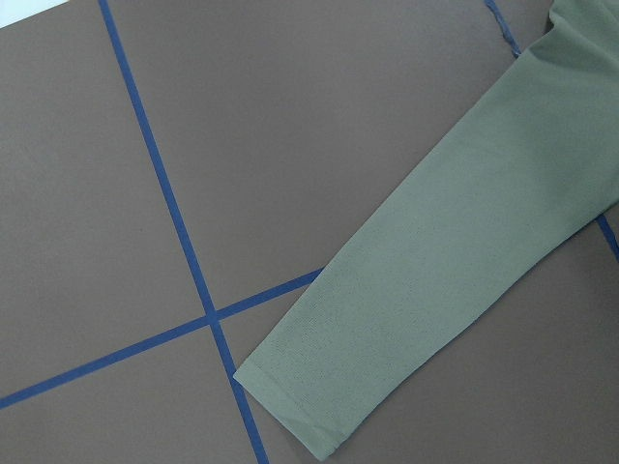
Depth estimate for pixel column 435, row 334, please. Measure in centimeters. Close to 44.2 centimeters.
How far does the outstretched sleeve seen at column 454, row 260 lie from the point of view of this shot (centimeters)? Looks like 45.3 centimeters.
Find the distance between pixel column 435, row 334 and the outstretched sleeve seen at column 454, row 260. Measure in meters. Best guess: 0.076 meters.
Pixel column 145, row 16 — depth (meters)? Roughly 0.514 meters from the viewpoint.
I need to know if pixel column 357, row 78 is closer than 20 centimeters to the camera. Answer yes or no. No.
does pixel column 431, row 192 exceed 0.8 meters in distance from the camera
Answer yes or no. No.
